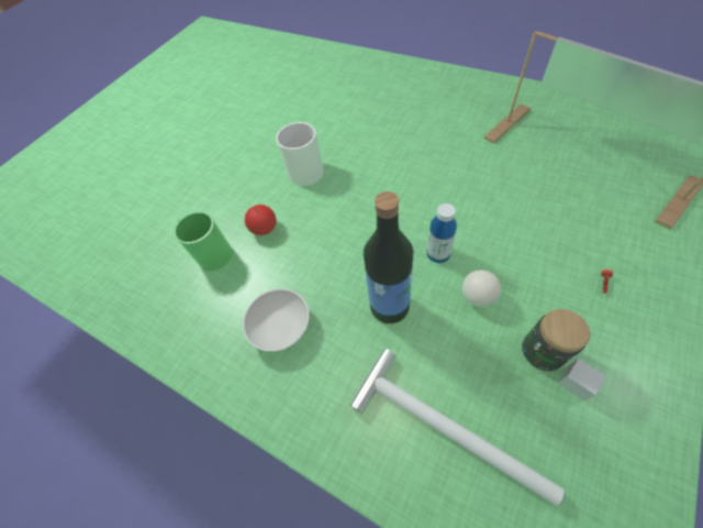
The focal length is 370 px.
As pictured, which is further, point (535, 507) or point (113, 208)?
point (113, 208)

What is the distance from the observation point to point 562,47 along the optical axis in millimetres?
729

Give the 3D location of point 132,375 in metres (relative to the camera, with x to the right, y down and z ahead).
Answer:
(-0.822, 0.418, 1.383)

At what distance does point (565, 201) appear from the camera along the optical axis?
0.797 m

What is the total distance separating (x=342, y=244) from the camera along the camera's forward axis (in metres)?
0.797

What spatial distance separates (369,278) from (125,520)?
1.194m

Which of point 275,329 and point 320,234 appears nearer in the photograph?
point 275,329

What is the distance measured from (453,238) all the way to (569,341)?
0.835 ft

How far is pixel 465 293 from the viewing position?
2.185 ft

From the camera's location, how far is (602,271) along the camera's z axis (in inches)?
27.19

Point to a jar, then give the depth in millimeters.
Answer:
(556,339), 539 millimeters

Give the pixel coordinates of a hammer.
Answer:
[449, 428]

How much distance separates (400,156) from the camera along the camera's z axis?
92.0 centimetres

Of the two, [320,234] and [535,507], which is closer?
[535,507]

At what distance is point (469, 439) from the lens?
0.554 m

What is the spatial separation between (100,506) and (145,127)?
1185 mm

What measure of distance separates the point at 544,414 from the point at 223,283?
636 millimetres

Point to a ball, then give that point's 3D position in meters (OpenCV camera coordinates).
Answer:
(481,288), at (0.226, 0.043, 0.641)

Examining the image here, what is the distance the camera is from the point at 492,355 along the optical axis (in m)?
0.640

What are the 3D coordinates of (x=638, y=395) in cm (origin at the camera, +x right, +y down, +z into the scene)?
(45.6, 20.8, 58.5)

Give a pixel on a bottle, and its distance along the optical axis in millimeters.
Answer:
[442,234], 668 millimeters
